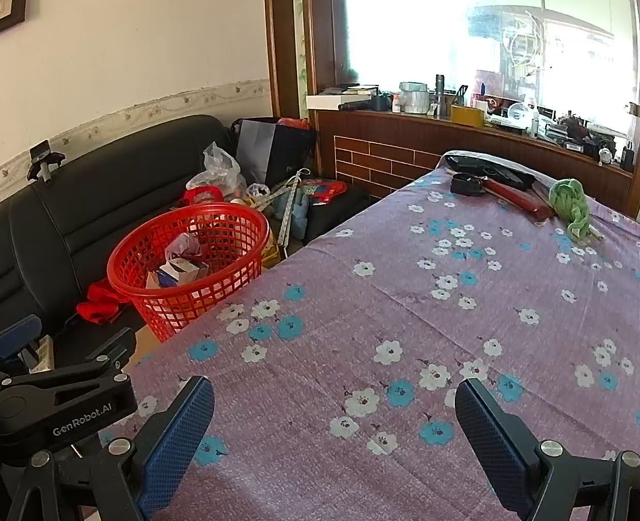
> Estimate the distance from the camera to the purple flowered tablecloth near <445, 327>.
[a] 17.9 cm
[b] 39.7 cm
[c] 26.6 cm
c
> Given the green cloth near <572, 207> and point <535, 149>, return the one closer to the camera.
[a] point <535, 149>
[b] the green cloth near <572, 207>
b
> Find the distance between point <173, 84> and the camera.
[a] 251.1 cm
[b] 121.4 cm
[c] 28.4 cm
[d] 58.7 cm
b
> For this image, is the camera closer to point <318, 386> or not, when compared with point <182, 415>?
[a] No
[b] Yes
a
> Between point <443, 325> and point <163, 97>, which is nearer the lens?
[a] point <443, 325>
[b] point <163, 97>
a
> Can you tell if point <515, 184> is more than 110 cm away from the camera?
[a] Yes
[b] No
b
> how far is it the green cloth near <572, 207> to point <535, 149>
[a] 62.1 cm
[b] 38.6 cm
b
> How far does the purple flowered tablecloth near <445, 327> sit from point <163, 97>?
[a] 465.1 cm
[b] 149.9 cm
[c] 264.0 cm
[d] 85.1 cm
b
